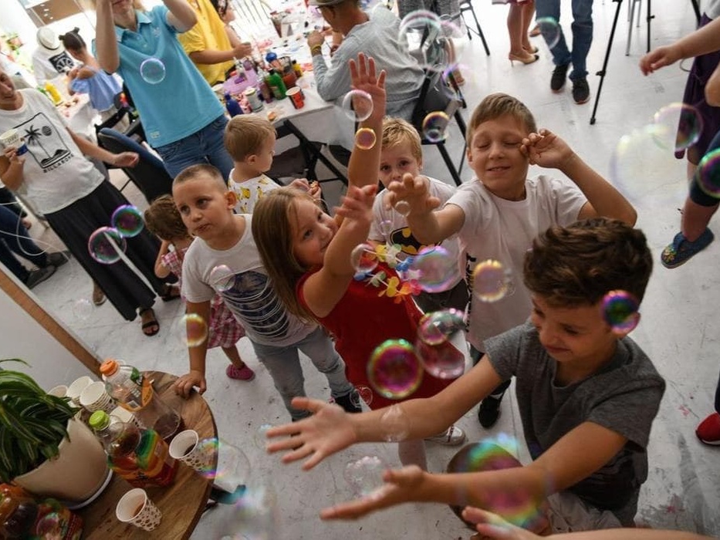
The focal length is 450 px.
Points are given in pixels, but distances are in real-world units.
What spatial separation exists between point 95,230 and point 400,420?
250 centimetres

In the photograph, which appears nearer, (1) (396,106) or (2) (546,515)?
(2) (546,515)

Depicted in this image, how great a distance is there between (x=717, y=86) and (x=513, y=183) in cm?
64

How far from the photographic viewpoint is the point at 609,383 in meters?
0.96

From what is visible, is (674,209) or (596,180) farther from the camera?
(674,209)

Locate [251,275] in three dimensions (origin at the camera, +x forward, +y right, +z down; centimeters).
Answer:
(160, -39, 2)

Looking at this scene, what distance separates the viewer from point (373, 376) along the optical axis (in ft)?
4.63

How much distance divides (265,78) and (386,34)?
1.08 metres

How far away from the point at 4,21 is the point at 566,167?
928 cm

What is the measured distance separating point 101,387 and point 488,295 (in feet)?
4.07

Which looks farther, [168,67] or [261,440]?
[168,67]

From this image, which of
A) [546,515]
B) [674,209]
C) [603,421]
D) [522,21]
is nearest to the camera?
[603,421]

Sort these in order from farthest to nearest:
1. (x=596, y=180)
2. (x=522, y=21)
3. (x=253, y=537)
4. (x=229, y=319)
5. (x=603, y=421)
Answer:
1. (x=522, y=21)
2. (x=229, y=319)
3. (x=253, y=537)
4. (x=596, y=180)
5. (x=603, y=421)

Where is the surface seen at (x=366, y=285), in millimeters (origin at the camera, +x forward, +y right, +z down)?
(1335, 20, 45)

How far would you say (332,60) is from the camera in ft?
8.55

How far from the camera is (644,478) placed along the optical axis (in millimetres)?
1144

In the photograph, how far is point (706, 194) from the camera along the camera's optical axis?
197cm

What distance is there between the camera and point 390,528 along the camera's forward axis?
1.71 meters

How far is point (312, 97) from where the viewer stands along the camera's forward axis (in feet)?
10.2

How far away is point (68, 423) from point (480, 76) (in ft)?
14.7

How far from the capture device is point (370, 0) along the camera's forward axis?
153 inches

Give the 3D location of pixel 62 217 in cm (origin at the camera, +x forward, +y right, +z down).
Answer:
(262, -177, -31)

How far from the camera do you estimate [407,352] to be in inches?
55.8
